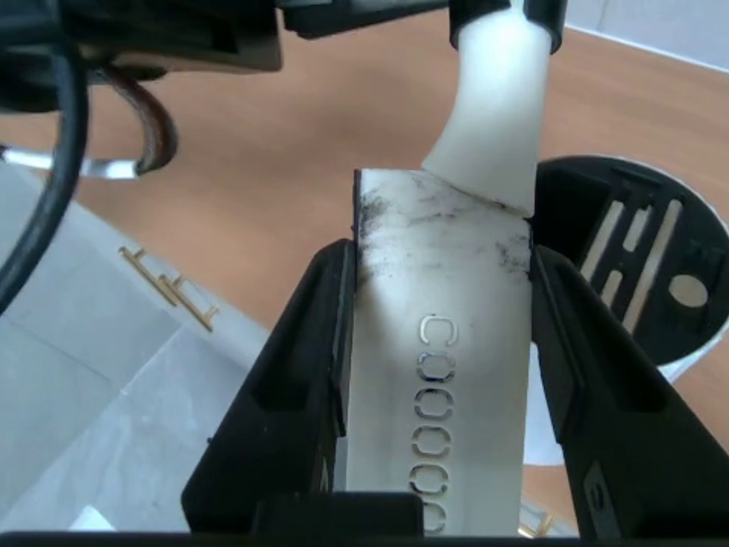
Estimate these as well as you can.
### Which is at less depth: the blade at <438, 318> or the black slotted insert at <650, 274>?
the blade

